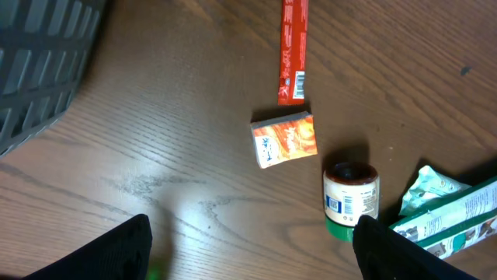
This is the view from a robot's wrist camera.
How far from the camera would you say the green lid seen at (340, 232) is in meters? 0.321 m
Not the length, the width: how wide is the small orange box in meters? 0.071 m
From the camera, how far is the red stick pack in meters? 0.299 m
